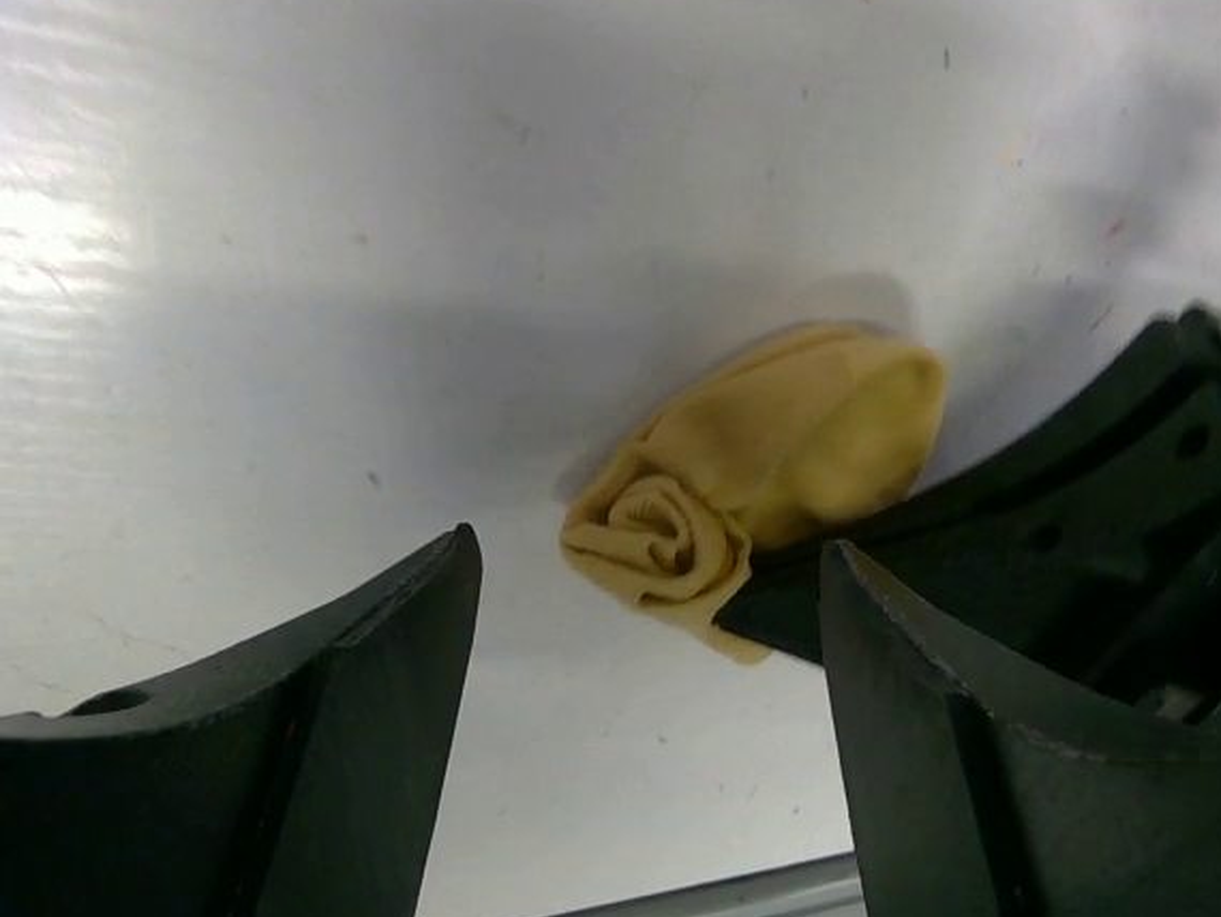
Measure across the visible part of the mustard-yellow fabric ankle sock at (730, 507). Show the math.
Real size ≈ 8.3 cm
Endpoints: (642, 609), (878, 337)
Size in the image = sqrt((878 - 642)^2 + (609 - 337)^2) = 360 px
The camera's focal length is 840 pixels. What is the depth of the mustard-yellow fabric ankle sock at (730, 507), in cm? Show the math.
Depth = focal length * real size / size in the image = 840 * 8.3 / 360 = 19.4 cm
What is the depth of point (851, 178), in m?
0.188
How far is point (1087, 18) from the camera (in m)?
0.191
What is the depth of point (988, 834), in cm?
6.8
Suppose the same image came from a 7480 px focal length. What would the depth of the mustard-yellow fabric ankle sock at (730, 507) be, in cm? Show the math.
Depth = focal length * real size / size in the image = 7480 * 8.3 / 360 = 172.5 cm
